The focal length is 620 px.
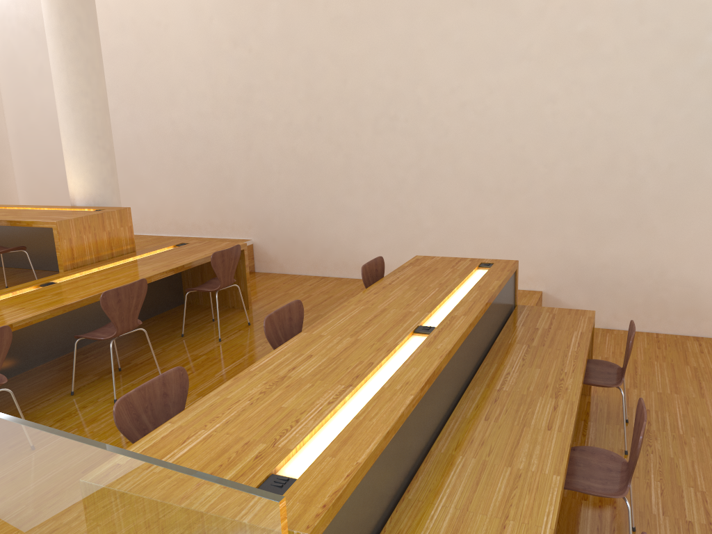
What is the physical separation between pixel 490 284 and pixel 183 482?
8.54 ft

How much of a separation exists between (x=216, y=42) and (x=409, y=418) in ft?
17.9

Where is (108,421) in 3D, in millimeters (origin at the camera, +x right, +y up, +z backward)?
(-1413, -882, -3514)

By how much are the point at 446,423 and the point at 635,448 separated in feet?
2.61

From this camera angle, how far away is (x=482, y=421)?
2.73 m

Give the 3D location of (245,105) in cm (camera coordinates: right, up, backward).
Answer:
(-118, 172, -658)

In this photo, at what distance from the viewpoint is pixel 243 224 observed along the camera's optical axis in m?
6.93

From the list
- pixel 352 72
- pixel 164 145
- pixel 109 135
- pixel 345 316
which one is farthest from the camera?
pixel 164 145

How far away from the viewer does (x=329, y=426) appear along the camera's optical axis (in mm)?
2129

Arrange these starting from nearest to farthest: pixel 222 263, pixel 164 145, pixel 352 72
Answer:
1. pixel 222 263
2. pixel 352 72
3. pixel 164 145

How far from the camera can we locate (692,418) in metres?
3.90

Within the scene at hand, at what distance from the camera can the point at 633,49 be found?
5.02 metres

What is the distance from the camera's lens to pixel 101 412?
3.63 metres

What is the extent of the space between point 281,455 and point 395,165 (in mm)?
4482

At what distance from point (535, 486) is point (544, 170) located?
3.82 metres

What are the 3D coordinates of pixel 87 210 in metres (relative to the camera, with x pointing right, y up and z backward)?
(-2.27, 0.48, -5.23)

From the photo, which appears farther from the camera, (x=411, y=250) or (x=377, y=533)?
(x=411, y=250)

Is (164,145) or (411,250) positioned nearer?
(411,250)

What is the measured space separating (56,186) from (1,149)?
91 centimetres

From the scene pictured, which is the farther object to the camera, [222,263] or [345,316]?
[222,263]

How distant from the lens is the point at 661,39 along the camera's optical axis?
4.93m

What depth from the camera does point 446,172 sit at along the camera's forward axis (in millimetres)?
5874

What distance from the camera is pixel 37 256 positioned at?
577 centimetres
